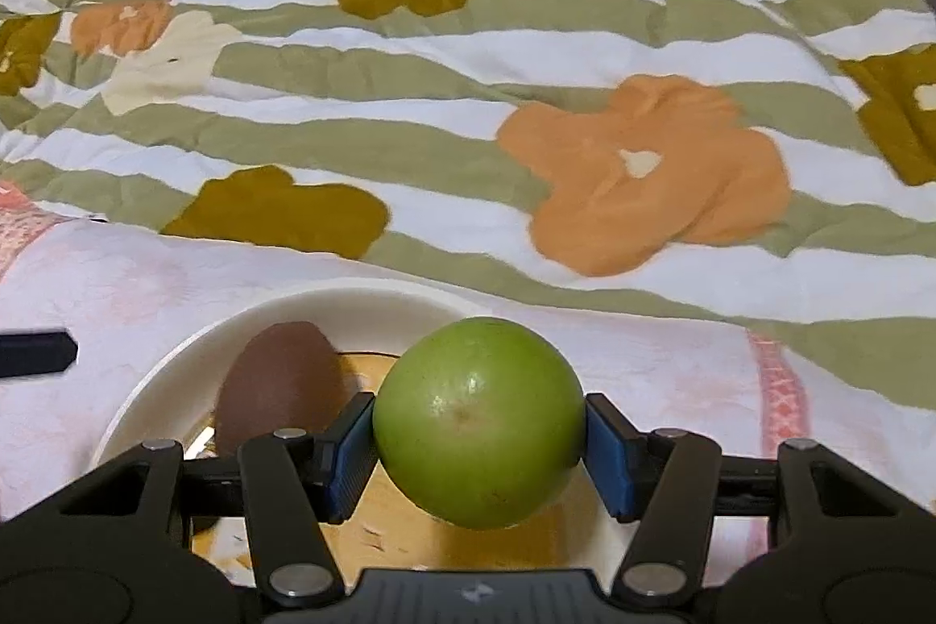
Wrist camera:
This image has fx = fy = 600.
Q1. Which would survive longer if the image were gradually cropped from the left: the green fruit at <477, 416> or the brown fruit at <289, 376>?
A1. the green fruit

Q2. If someone wrongly assumed the green fruit at <477, 416> and the brown fruit at <289, 376> were equally far from the camera, would they underestimate or overestimate how big the green fruit at <477, 416> is compared with the brown fruit at <289, 376>?
A2. overestimate

Q3. From which side of the photo should a sideways-moving cover start so that the green fruit at <477, 416> stays visible longer than the brown fruit at <289, 376>, left or right?
A3. left

